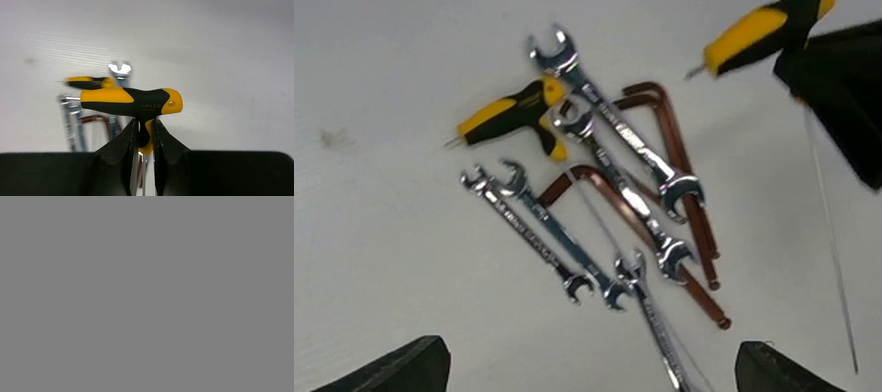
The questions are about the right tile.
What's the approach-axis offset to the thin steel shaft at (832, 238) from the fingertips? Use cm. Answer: 27.3 centimetres.
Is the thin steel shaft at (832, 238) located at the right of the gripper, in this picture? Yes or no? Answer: Yes.
